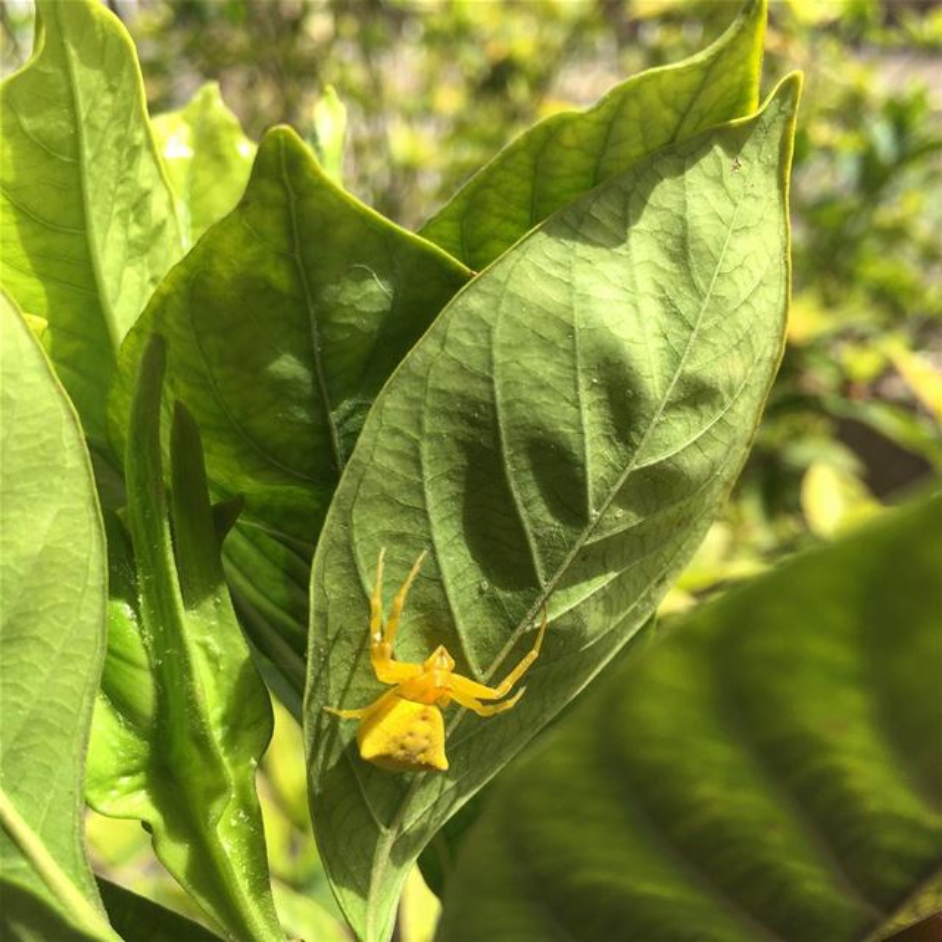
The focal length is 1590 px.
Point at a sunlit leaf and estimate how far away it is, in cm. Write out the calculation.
Pixel: (287, 362)
Edges: (296, 693), (305, 146)
Size in the image = √((305 - 296)² + (693 - 146)²) = 547 px
Actual size ≈ 4.2 cm
Distance = focal length · actual size / size in the image = 1590 · 4.2 / 547 = 12.2 cm
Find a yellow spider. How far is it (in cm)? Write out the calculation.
Pixel: (418, 693)
Edges: (392, 770), (424, 555)
Size in the image = √((424 - 392)² + (770 - 555)²) = 217 px
Actual size ≈ 1.8 cm
Distance = focal length · actual size / size in the image = 1590 · 1.8 / 217 = 13.2 cm
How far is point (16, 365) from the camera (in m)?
0.11
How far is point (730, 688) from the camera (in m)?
0.09
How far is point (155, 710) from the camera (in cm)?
12.3
